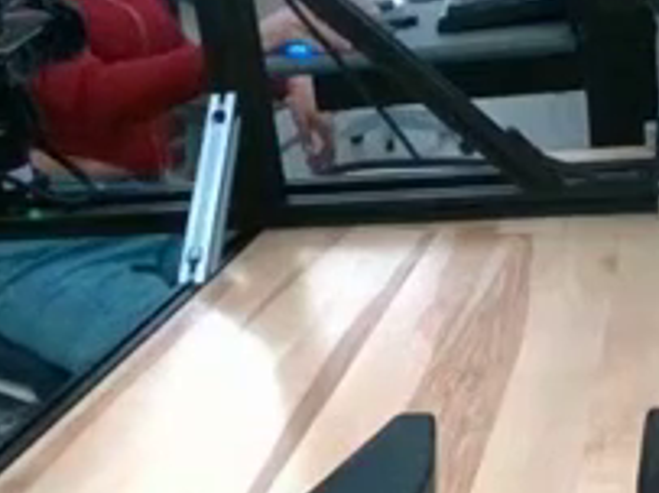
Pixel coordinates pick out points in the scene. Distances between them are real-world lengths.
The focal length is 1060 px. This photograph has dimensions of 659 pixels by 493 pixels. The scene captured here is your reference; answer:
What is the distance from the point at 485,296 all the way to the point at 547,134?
0.61 metres

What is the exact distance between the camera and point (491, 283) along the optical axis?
0.72m

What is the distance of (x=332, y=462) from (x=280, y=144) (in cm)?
50.1

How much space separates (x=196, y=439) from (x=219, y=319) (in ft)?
0.55

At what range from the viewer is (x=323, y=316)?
28.06 inches

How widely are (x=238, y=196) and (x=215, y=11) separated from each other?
15.7cm

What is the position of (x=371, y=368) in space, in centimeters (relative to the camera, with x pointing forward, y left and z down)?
(62.4, -2.6, 7.2)

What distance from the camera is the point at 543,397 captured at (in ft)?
1.81

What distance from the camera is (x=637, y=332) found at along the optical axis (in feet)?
1.99

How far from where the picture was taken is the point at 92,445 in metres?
0.59

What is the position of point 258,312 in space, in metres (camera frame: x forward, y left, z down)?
(0.740, 0.048, 0.047)

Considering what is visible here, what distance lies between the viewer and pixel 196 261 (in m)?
0.84

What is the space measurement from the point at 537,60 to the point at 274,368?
816 millimetres

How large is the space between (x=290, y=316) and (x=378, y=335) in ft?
0.26

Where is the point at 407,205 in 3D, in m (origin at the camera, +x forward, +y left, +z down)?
(0.880, -0.067, -0.034)

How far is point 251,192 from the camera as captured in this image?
0.92 m

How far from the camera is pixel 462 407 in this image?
562mm

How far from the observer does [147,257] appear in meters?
0.88
